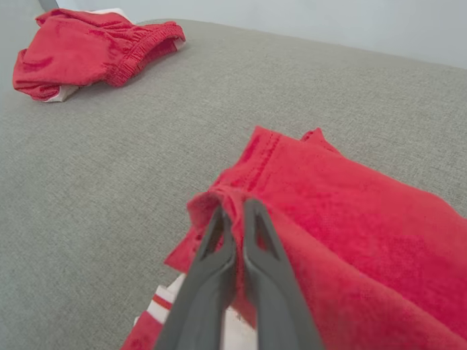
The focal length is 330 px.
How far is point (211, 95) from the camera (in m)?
0.328
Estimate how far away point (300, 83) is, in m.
0.322
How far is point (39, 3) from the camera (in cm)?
94.2
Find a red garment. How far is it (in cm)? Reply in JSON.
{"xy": [89, 47], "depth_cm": 35.4}
